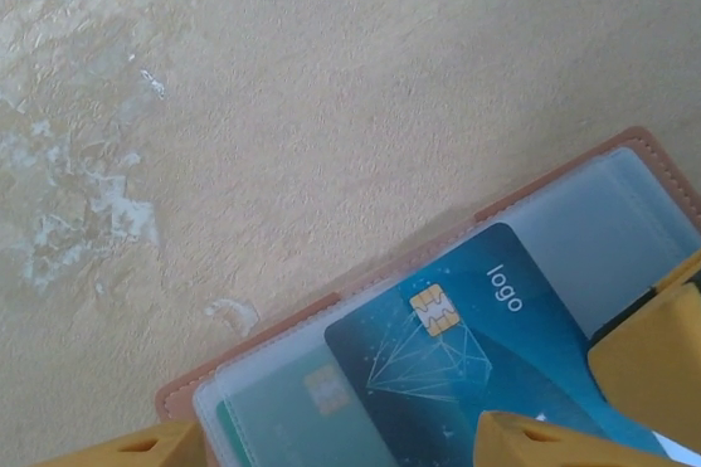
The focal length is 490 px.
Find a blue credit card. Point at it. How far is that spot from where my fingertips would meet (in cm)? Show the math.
Where the fingertips would meet: pixel (336, 436), depth ≈ 9.4 cm
Blue credit card: pixel (472, 335), depth ≈ 12.0 cm
Forward = object depth - fingertip depth = 12.0 - 9.4 = 2.6 cm
Right of the fingertips ≈ 3.4 cm
Down from the fingertips ≈ -1.5 cm
Straight-line distance = √(forward² + right² + down²) = √(2.6² + 3.4² + (-1.5)²) = 4.5 cm
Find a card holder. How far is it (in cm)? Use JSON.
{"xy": [609, 222], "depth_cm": 13.0}
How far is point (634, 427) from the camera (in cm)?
11.3
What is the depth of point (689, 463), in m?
0.110
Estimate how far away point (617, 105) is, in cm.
14.7
